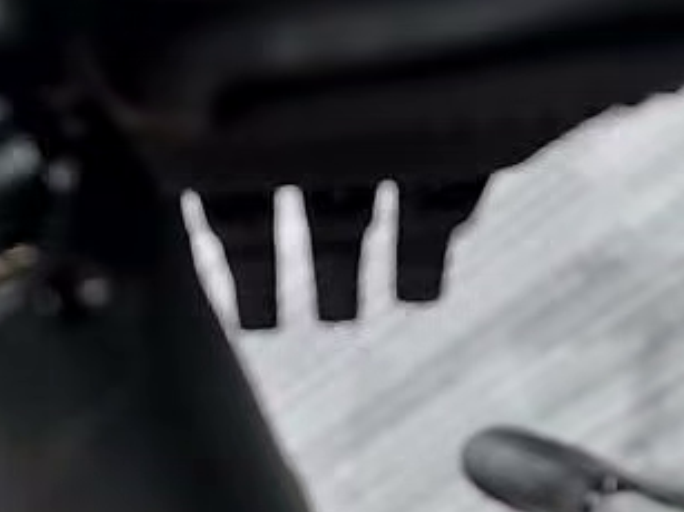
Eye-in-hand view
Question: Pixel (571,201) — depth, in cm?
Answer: 62.8

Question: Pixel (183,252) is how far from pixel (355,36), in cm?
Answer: 4.6

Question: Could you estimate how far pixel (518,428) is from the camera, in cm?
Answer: 55.3

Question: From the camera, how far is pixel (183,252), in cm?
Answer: 9.1

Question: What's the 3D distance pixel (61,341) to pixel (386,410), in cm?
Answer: 60.8

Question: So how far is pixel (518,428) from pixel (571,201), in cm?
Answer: 21.7

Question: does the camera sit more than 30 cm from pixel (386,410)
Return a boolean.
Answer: true

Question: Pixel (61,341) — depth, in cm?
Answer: 7.6

